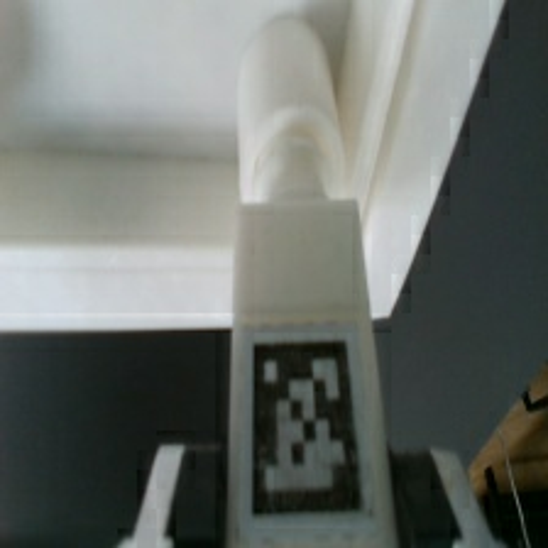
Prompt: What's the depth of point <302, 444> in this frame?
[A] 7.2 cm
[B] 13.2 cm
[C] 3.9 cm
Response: [A] 7.2 cm

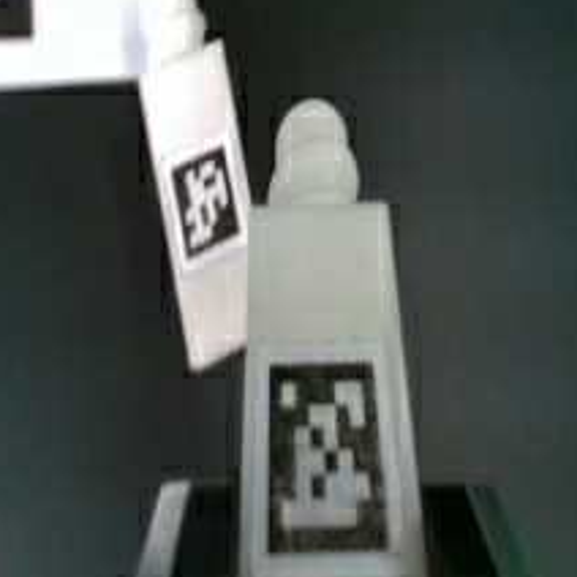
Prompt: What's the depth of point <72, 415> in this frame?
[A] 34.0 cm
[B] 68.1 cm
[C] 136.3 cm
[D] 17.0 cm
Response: [D] 17.0 cm

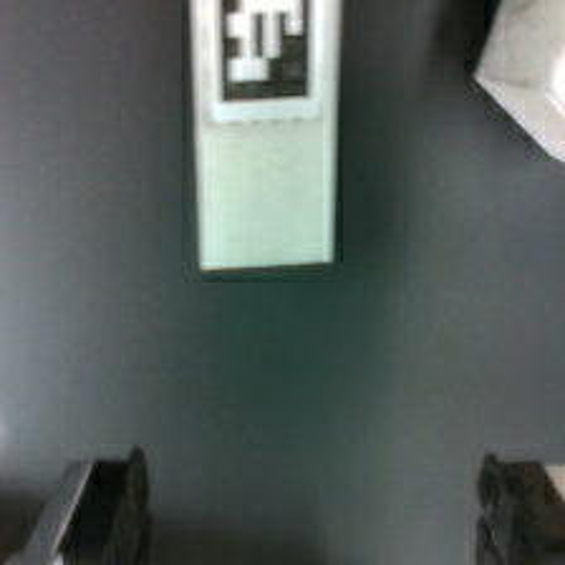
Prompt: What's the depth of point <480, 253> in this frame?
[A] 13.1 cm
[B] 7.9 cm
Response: [A] 13.1 cm

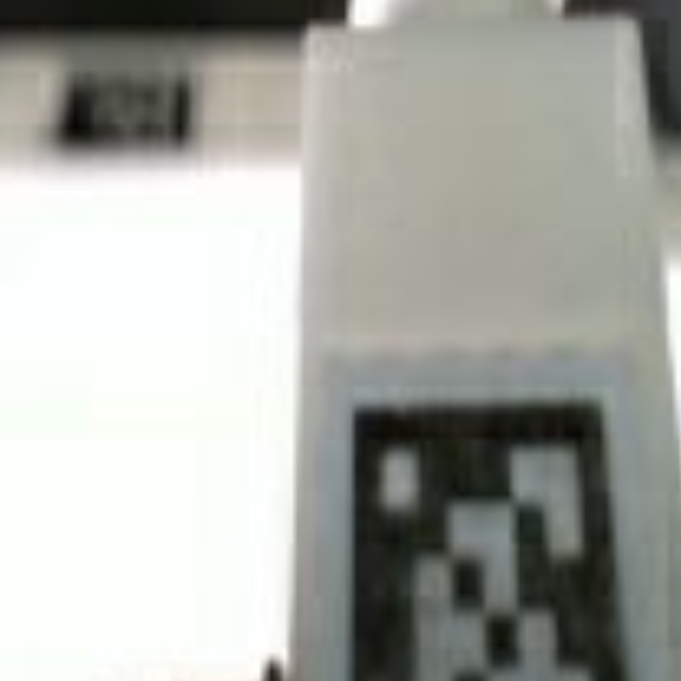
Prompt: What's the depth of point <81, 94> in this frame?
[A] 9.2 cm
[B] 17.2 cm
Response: [B] 17.2 cm

